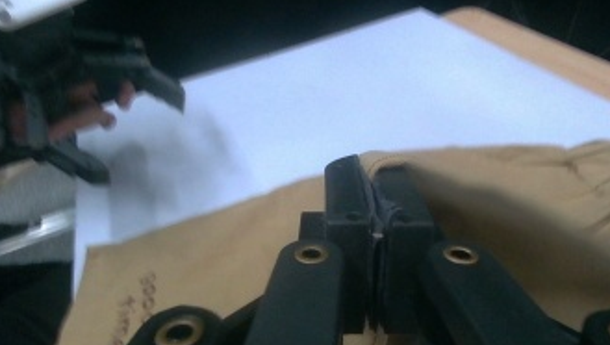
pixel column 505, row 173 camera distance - 314 mm
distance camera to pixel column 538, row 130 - 356 mm
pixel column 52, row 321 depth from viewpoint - 347 mm
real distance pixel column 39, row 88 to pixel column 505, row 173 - 357 mm
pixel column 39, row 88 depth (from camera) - 297 mm
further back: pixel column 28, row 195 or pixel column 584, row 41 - Pixel column 28, row 195
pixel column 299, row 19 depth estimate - 732 mm
